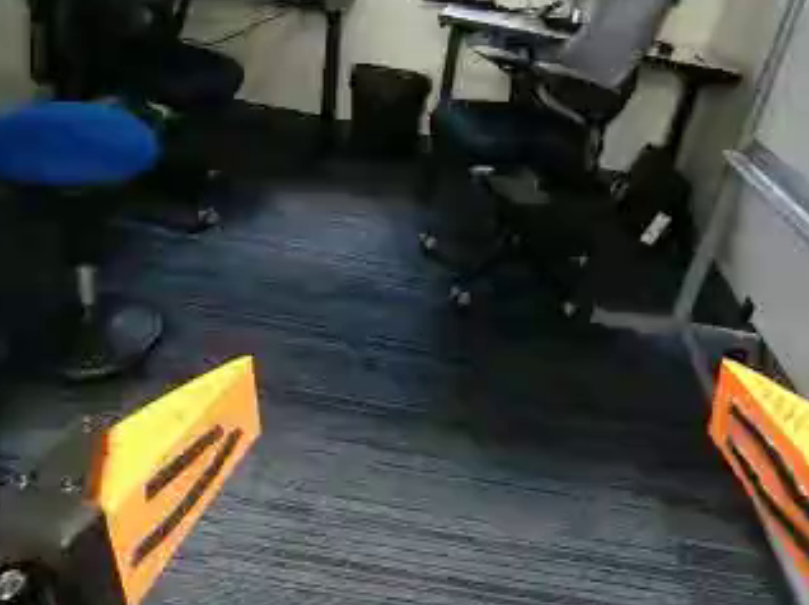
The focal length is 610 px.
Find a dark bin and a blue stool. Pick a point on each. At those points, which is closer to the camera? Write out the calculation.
Dark bin: at (387, 97), depth ~ 280.8 cm
Blue stool: at (72, 153), depth ~ 117.1 cm
Compare the depths: 117.1 < 280.8
Closer: blue stool
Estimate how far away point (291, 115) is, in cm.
313.0
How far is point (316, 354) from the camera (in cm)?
161.7
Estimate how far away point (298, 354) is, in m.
1.605
